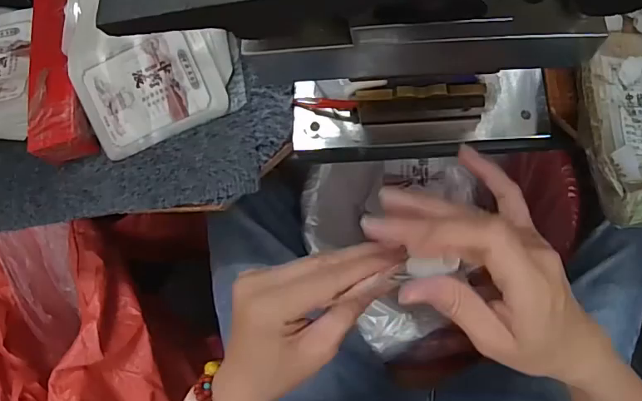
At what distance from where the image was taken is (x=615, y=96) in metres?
0.37

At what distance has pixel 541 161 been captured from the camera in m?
0.65

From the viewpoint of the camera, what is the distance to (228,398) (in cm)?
30.8

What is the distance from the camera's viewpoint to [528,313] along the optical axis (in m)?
0.22

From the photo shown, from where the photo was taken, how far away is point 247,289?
0.28 m

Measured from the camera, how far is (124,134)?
44.7cm

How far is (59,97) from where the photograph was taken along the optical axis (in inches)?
16.72
